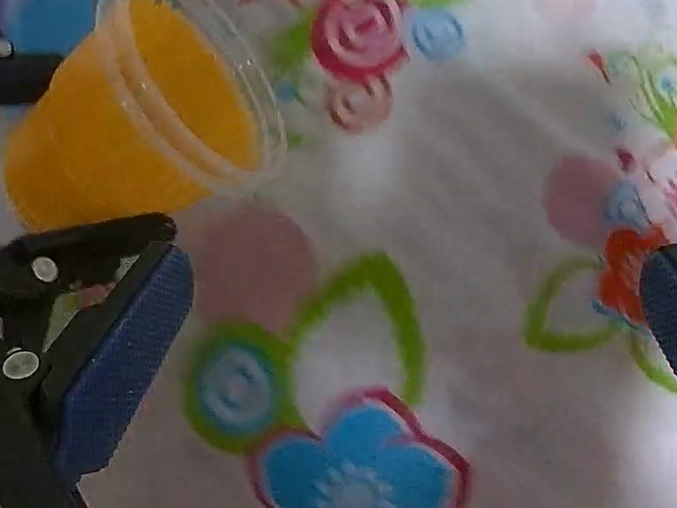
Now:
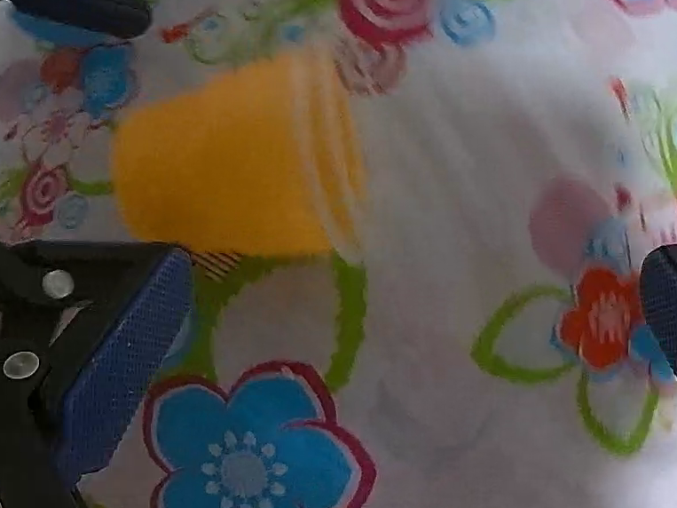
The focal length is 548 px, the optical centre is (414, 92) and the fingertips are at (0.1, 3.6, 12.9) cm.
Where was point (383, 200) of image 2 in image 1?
[408, 225]
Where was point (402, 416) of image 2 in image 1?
[478, 412]
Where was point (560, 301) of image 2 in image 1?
[592, 269]
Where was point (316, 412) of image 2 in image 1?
[403, 430]
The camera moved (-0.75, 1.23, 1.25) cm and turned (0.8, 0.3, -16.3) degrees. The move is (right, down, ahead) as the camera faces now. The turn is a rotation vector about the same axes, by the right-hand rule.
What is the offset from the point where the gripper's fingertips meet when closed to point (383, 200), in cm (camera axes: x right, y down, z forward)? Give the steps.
In image 1: (408, 225)
Lens distortion: small
With the camera's turn undone = (408, 225) rotated by (-0.8, -0.3, 16.3) degrees = (367, 226)
Shift in y = 226 - 200 = 26 px
Pixels from centre = 226 - 92 = 134 px
Depth = (focal length × move down - pixels from centre × move ahead) / shift = (548 × 1.23 - 134 × 1.25) / 26 = (674.04 - 167.5) / 26 = 506.54 / 26 = 19.5 cm
Right of the camera = (x - centre x) × depth / focal length = (383 - 414) × 19.5 / 548 = -1.1 cm
Down from the camera = (y - centre y) × depth / focal length = (200 - 92) × 19.5 / 548 = 3.8 cm
From the fingertips = (right, down, depth) - fingertips = (-1.1, 3.8, 19.5) - (0.1, 3.6, 12.9) = (-1.2, 0.2, 6.6) cm
Between the fingers? no
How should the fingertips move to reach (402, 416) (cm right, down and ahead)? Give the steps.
In image 1: (478, 412)
Lens distortion: too large to triangulate
Depth by eye ≈ 16.4 cm
Right of the camera ≈ -0.4 cm
Down from the camera ≈ 11.1 cm
From the fingertips = (right, down, depth) - fingertips = (-0.4, 11.1, 16.4) - (0.1, 3.6, 12.9) = (-0.5, 7.5, 3.5) cm
Between the fingers? no
